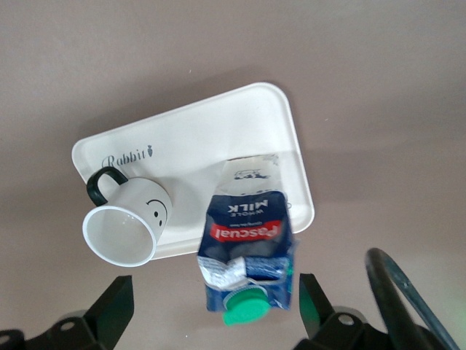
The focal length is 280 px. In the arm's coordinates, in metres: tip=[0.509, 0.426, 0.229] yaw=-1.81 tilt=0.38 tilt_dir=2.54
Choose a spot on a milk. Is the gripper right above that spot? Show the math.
Milk: at (247, 236)
Where the gripper would land: (248, 143)
Error right in the picture ≈ 0.015 m
Error up in the picture ≈ -0.010 m
Picture right, in the arm's axes = (cos(yaw), sin(yaw)) = (cos(-1.81), sin(-1.81)) = (-0.237, -0.972)
Picture up, in the arm's axes = (-sin(yaw), cos(yaw)) = (0.972, -0.237)
Move = error right × picture right + error up × picture up = 0.015 × (-0.237, -0.972) + (-0.010) × (0.972, -0.237) = (-0.013, -0.012) m
Target = tip + move = (0.509, 0.426) + (-0.013, -0.012) = (0.496, 0.414) m
Distance to move = √((-0.013)² + (-0.012)²) = 0.018 m
Lined up (within 0.02 m)? 0.018 < 0.02, so yes
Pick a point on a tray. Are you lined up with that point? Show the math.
Tray: at (204, 139)
Where the gripper would land: (248, 143)
Error right in the picture ≈ -0.056 m
Error up in the picture ≈ 0.004 m
Picture right, in the arm's axes = (cos(yaw), sin(yaw)) = (cos(-1.81), sin(-1.81)) = (-0.237, -0.972)
Picture up, in the arm's axes = (-sin(yaw), cos(yaw)) = (0.972, -0.237)
Move = error right × picture right + error up × picture up = -0.056 × (-0.237, -0.972) + 0.004 × (0.972, -0.237) = (0.017, 0.053) m
Target = tip + move = (0.509, 0.426) + (0.017, 0.053) = (0.526, 0.479) m
Distance to move = √(0.017² + 0.053²) = 0.056 m
Lined up (within 0.02 m)? 0.056 ≥ 0.02, so no
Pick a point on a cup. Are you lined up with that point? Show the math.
Cup: at (127, 222)
Where the gripper would land: (248, 143)
Error right in the picture ≈ -0.168 m
Error up in the picture ≈ -0.112 m
Picture right, in the arm's axes = (cos(yaw), sin(yaw)) = (cos(-1.81), sin(-1.81)) = (-0.237, -0.972)
Picture up, in the arm's axes = (-sin(yaw), cos(yaw)) = (0.972, -0.237)
Move = error right × picture right + error up × picture up = -0.168 × (-0.237, -0.972) + (-0.112) × (0.972, -0.237) = (-0.069, 0.190) m
Target = tip + move = (0.509, 0.426) + (-0.069, 0.190) = (0.440, 0.616) m
Distance to move = √((-0.069)² + 0.190²) = 0.202 m
Lined up (within 0.02 m)? 0.202 ≥ 0.02, so no
